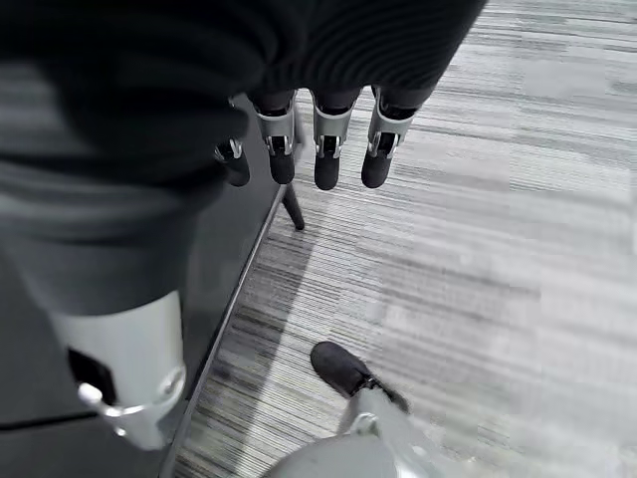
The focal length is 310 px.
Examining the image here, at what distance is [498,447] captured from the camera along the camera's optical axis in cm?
49.6

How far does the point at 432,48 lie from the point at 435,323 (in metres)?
0.57

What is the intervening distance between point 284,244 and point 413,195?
30.0cm

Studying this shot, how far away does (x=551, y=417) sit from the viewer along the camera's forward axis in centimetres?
49.4

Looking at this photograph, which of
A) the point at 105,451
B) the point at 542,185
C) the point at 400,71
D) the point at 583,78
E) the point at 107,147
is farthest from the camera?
the point at 583,78

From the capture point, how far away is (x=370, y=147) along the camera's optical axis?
149mm

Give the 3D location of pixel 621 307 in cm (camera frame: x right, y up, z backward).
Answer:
(53.7, -8.6, -52.4)

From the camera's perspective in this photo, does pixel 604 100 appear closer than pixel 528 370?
No

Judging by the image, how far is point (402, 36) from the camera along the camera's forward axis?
0.222 feet

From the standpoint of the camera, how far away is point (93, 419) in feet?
0.84

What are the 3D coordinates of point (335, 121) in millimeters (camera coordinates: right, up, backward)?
(15, 61, -142)

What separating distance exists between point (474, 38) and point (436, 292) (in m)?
0.68

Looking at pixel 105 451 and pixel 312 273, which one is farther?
pixel 312 273

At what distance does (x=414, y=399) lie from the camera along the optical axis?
54.2 cm

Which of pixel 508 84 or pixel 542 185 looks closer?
pixel 542 185

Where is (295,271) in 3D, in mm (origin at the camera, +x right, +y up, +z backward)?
(-16, -34, -671)

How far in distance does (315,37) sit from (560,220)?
0.72 metres

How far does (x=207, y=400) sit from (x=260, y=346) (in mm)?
143

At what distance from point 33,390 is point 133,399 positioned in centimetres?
18.4

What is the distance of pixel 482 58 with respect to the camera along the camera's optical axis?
0.77 m

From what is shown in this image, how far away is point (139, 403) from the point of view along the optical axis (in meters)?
0.09

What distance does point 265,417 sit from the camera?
1.915ft

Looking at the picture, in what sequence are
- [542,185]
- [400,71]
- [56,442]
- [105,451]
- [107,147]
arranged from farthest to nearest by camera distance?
1. [542,185]
2. [105,451]
3. [56,442]
4. [400,71]
5. [107,147]
